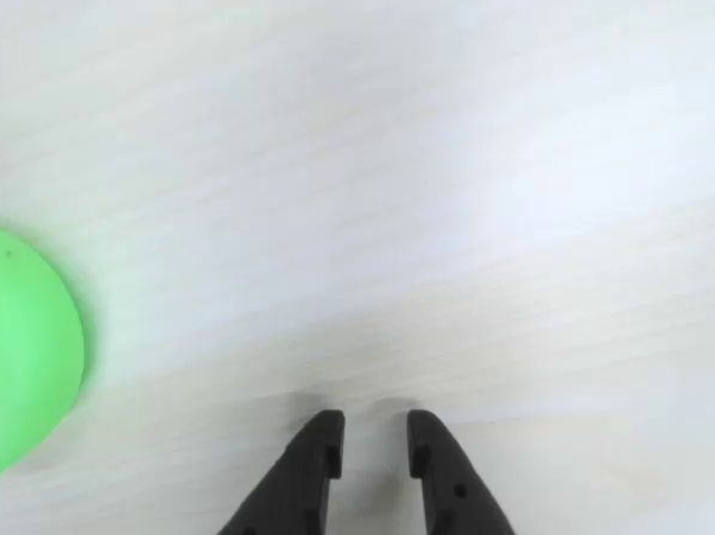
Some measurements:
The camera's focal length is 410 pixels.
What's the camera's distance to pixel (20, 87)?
About 138 millimeters.
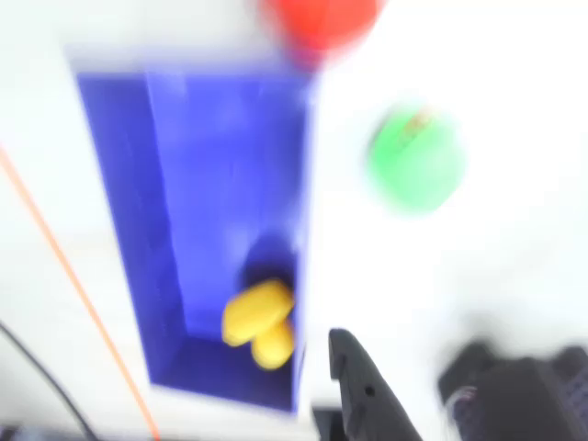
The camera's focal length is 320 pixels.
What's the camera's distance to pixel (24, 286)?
About 345 millimeters.
